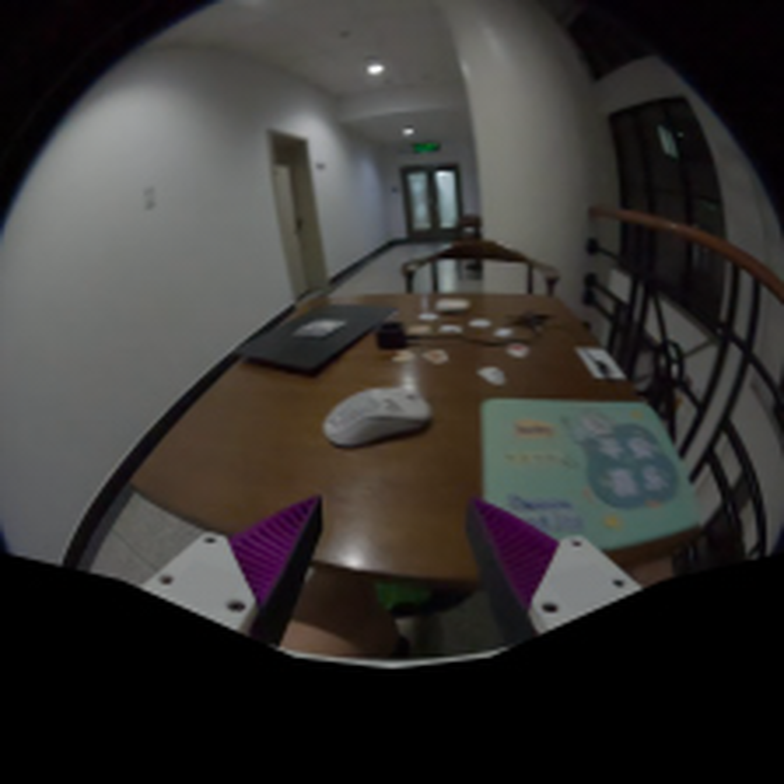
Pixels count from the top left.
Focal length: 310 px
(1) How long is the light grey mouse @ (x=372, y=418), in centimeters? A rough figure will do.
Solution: It's about 12 cm long.
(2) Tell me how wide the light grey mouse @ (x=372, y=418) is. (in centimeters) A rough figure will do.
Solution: Just about 6 cm.
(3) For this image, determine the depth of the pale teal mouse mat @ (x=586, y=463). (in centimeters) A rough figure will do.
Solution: That's 27 cm.
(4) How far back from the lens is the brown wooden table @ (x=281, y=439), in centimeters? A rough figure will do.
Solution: Around 36 cm.
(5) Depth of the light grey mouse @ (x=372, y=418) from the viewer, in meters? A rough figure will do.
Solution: The depth is 0.34 m.
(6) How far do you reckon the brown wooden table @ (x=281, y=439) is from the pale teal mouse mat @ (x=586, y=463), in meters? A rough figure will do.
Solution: My estimate is 0.35 m.
